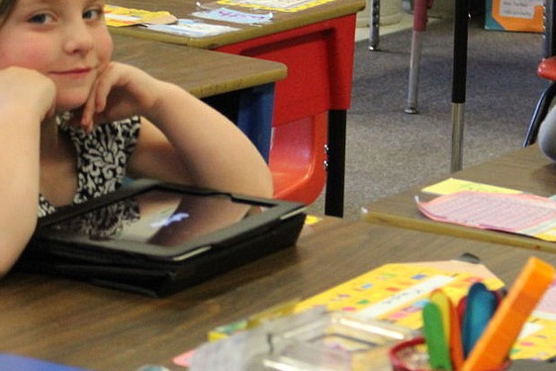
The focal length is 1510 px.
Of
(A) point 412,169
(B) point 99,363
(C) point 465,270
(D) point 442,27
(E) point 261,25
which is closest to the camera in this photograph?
(B) point 99,363

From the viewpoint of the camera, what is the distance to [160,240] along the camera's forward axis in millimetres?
1438

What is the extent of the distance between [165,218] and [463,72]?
2389 mm

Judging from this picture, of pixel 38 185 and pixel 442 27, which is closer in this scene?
pixel 38 185

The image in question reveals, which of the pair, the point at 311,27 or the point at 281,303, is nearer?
the point at 281,303

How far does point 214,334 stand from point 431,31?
4.91 meters

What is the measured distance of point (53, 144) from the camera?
177cm

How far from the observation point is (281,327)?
39.4 inches

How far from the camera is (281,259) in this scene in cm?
149

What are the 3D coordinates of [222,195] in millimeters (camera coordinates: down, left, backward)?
(11, 59, -1613)

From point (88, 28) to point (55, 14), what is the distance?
0.13ft

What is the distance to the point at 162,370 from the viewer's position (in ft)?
3.73

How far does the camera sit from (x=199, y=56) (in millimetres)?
2370

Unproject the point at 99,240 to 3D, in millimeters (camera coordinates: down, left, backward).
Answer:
(52, 167, -1427)

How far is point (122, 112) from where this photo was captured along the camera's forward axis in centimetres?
179

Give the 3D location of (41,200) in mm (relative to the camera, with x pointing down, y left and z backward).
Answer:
(16, 254, -1640)

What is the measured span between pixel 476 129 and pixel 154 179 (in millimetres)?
2899

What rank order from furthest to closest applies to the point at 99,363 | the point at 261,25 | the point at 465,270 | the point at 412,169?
the point at 412,169 → the point at 261,25 → the point at 465,270 → the point at 99,363

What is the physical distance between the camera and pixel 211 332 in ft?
4.16

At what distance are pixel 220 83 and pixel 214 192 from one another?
1.93 ft

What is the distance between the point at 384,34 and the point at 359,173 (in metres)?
1.78

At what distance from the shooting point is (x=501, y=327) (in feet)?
3.01

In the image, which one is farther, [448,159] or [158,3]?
[448,159]
